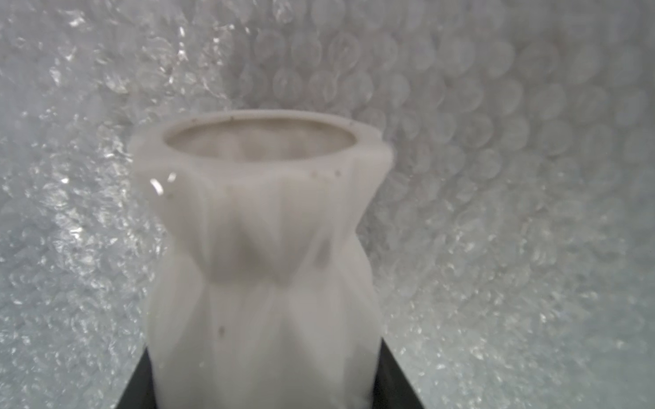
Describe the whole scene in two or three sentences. A white, vase-like container with a faceted surface and an open top is in the middle of the view, between two black gripper fingers at the bottom edge. Behind it, clear bubble wrap fills the background, with bright glints of light on its bubbles. The picture is slightly blurry.
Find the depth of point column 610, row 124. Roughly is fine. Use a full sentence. The distance between the lens and point column 610, row 124 is 10 centimeters.
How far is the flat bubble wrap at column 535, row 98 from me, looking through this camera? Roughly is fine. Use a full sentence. The flat bubble wrap at column 535, row 98 appears at a camera distance of 10 centimeters.
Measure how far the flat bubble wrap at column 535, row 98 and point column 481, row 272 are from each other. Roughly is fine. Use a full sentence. The distance from the flat bubble wrap at column 535, row 98 to point column 481, row 272 is 6 centimeters.
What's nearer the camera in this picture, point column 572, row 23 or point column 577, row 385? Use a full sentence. Of point column 572, row 23 and point column 577, row 385, nearest the camera position is point column 572, row 23.
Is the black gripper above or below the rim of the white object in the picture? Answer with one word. Below
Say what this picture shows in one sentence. A white faceted vase-like container sits between black gripper fingers in front of a spread of clear bubble wrap.
